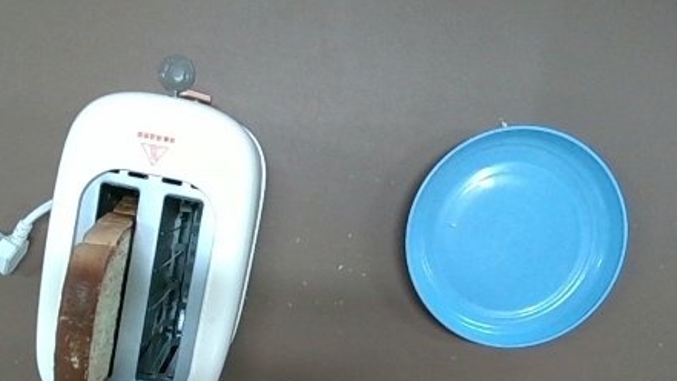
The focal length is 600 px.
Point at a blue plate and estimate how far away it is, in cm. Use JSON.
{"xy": [516, 229], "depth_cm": 54.2}
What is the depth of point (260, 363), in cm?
56.7
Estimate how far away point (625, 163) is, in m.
0.541
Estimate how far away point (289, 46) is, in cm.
51.9
